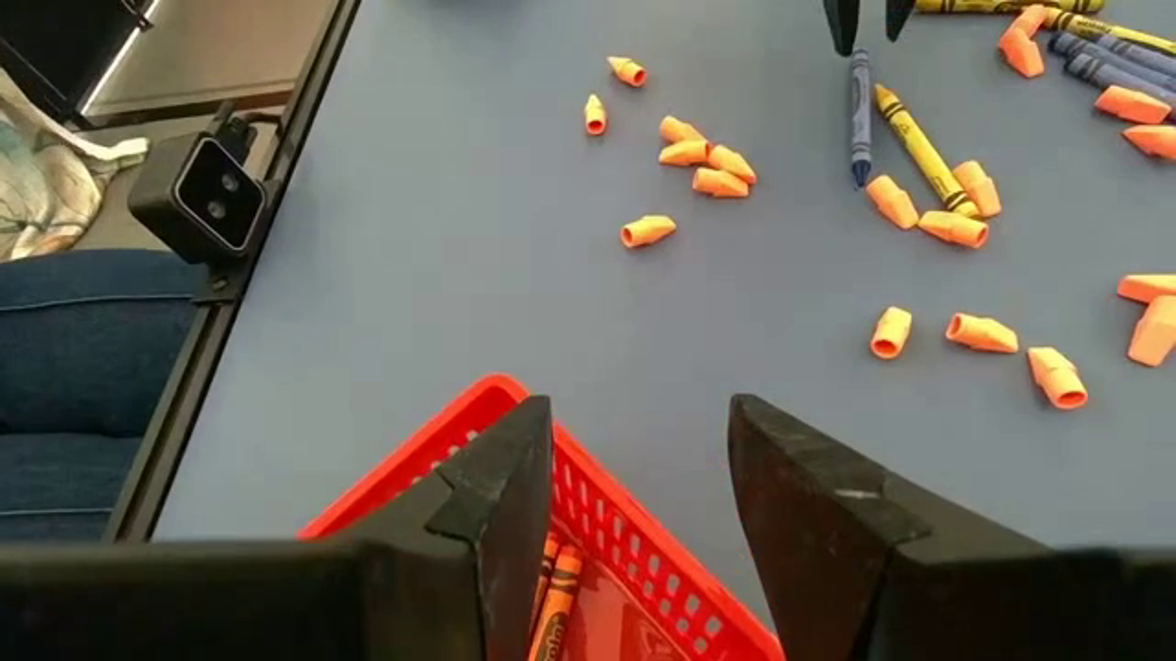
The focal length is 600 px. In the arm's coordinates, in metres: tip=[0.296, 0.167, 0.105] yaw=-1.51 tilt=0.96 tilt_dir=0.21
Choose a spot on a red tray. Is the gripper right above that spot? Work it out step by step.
Red tray: at (655, 614)
Where the gripper would land: (669, 514)
Gap right in the image ≈ -0.010 m
Gap up in the image ≈ -0.016 m
Image right, in the arm's axes = (cos(yaw), sin(yaw)) = (cos(-1.51), sin(-1.51)) = (0.061, -0.998)
Image up, in the arm's axes = (-sin(yaw), cos(yaw)) = (0.998, 0.061)
Move = gap right * image right + gap up * image up = -0.010 * (0.061, -0.998) + (-0.016) * (0.998, 0.061) = (-0.017, 0.009) m
Target = tip + move = (0.296, 0.167) + (-0.017, 0.009) = (0.279, 0.176) m
Distance to move = sqrt((-0.017)^2 + 0.009^2) = 0.019 m
Lined up (within 0.02 m)? 0.019 < 0.02, so yes
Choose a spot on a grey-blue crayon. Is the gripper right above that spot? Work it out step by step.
Grey-blue crayon: at (859, 61)
Where the gripper would land: (669, 514)
Gap right in the image ≈ 0.112 m
Gap up in the image ≈ 0.245 m
Image right, in the arm's axes = (cos(yaw), sin(yaw)) = (cos(-1.51), sin(-1.51)) = (0.061, -0.998)
Image up, in the arm's axes = (-sin(yaw), cos(yaw)) = (0.998, 0.061)
Move = gap right * image right + gap up * image up = 0.112 * (0.061, -0.998) + 0.245 * (0.998, 0.061) = (0.251, -0.097) m
Target = tip + move = (0.296, 0.167) + (0.251, -0.097) = (0.547, 0.070) m
Distance to move = sqrt(0.251^2 + (-0.097)^2) = 0.269 m
Lined up (within 0.02 m)? 0.269 >= 0.02, so no
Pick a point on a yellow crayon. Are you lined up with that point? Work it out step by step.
Yellow crayon: at (928, 162)
Where the gripper would land: (669, 514)
Gap right in the image ≈ 0.122 m
Gap up in the image ≈ 0.163 m
Image right, in the arm's axes = (cos(yaw), sin(yaw)) = (cos(-1.51), sin(-1.51)) = (0.061, -0.998)
Image up, in the arm's axes = (-sin(yaw), cos(yaw)) = (0.998, 0.061)
Move = gap right * image right + gap up * image up = 0.122 * (0.061, -0.998) + 0.163 * (0.998, 0.061) = (0.170, -0.112) m
Target = tip + move = (0.296, 0.167) + (0.170, -0.112) = (0.466, 0.055) m
Distance to move = sqrt(0.170^2 + (-0.112)^2) = 0.204 m
Lined up (within 0.02 m)? 0.204 >= 0.02, so no
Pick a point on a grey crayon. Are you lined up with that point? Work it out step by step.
Grey crayon: at (1121, 46)
Where the gripper would land: (669, 514)
Gap right in the image ≈ 0.225 m
Gap up in the image ≈ 0.223 m
Image right, in the arm's axes = (cos(yaw), sin(yaw)) = (cos(-1.51), sin(-1.51)) = (0.061, -0.998)
Image up, in the arm's axes = (-sin(yaw), cos(yaw)) = (0.998, 0.061)
Move = gap right * image right + gap up * image up = 0.225 * (0.061, -0.998) + 0.223 * (0.998, 0.061) = (0.236, -0.211) m
Target = tip + move = (0.296, 0.167) + (0.236, -0.211) = (0.532, -0.044) m
Distance to move = sqrt(0.236^2 + (-0.211)^2) = 0.317 m
Lined up (within 0.02 m)? 0.317 >= 0.02, so no
